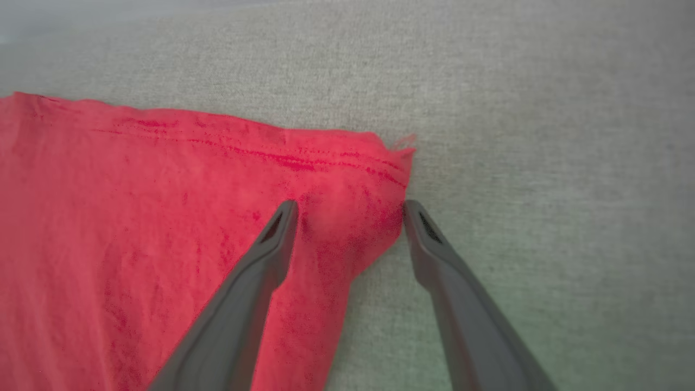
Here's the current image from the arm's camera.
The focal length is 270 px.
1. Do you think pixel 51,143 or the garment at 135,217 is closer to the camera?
the garment at 135,217
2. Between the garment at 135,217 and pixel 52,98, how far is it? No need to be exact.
about 14 cm
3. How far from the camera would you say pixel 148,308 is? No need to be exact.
about 13 cm
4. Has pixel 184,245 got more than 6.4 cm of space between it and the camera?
yes
